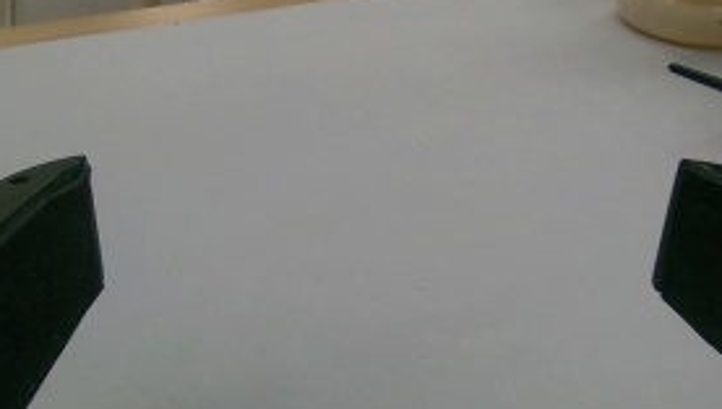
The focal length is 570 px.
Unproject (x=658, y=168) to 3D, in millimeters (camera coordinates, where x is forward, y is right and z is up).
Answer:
(292, 147, 19)

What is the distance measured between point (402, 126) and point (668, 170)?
0.437 ft

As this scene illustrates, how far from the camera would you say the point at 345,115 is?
0.315m

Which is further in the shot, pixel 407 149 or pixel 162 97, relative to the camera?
pixel 162 97

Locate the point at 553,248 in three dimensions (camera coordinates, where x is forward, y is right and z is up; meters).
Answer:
(0.241, 0.079, -0.018)

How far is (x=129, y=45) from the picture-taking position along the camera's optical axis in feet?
1.219

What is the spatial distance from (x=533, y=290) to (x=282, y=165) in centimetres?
12.7

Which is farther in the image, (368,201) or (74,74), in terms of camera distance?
(74,74)

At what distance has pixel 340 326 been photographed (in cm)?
20.2

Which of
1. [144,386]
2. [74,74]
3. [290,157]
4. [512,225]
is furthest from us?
[74,74]

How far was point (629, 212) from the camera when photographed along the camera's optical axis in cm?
26.3

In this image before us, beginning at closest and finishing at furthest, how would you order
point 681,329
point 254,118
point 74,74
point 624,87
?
point 681,329 → point 254,118 → point 74,74 → point 624,87

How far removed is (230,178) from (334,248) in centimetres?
6.7

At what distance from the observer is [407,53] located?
38.3 centimetres

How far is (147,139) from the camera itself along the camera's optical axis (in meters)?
0.284

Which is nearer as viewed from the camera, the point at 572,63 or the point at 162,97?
the point at 162,97

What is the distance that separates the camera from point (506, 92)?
0.347m

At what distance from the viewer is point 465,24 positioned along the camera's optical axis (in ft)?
1.408

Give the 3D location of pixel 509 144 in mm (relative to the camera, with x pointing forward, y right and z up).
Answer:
(300, 77, 32)

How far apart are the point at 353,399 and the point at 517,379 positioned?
54 mm

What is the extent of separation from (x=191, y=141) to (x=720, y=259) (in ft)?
0.808

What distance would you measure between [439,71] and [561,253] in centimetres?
16.7

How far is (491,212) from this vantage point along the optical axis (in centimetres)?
25.7
